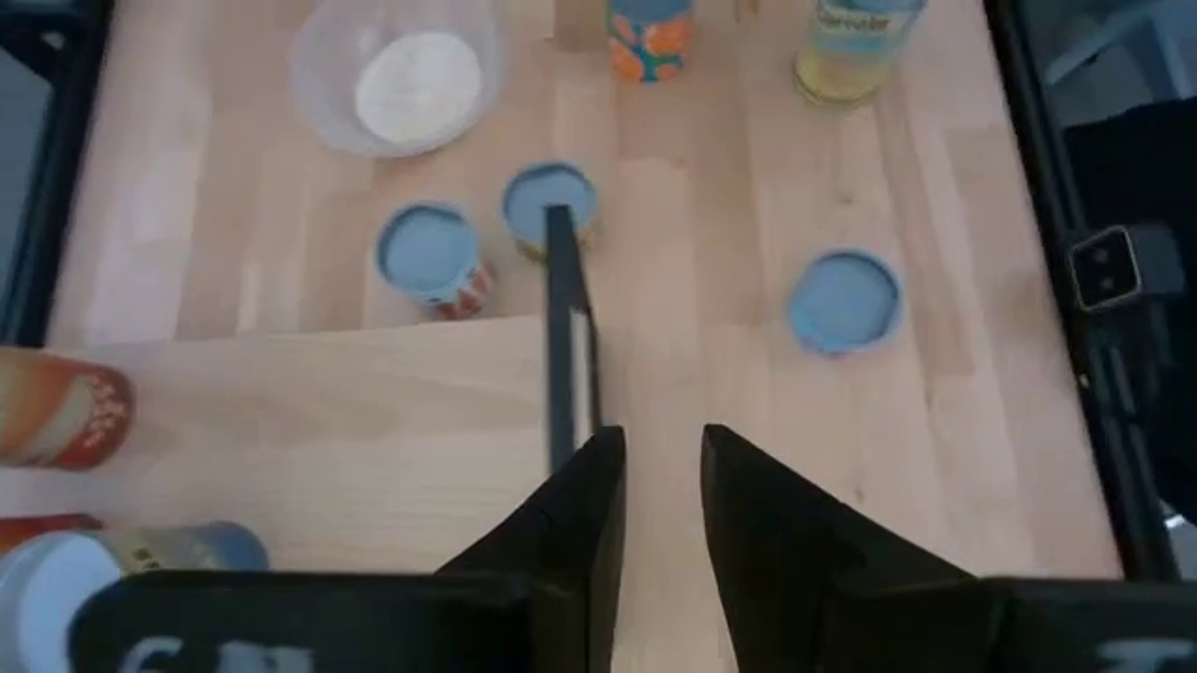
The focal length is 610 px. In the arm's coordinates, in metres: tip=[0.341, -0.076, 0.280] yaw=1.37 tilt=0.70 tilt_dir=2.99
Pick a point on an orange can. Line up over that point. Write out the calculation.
Orange can: at (64, 395)
Going straight down, the gripper lands at: (644, 530)
Gap right in the picture ≈ -0.316 m
Gap up in the picture ≈ 0.066 m
Picture right, in the arm's axes = (cos(yaw), sin(yaw)) = (cos(1.37), sin(1.37)) = (0.199, 0.980)
Picture up, in the arm's axes = (-sin(yaw), cos(yaw)) = (-0.980, 0.199)
Move = gap right × picture right + gap up × picture up = -0.316 × (0.199, 0.980) + 0.066 × (-0.980, 0.199) = (-0.128, -0.297) m
New position = tip + move = (0.341, -0.076) + (-0.128, -0.297) = (0.213, -0.373) m
Length of the move = √((-0.128)² + (-0.297)²) = 0.323 m
Lined up to begin with (within 0.02 m)? 0.323 ≥ 0.02, so no
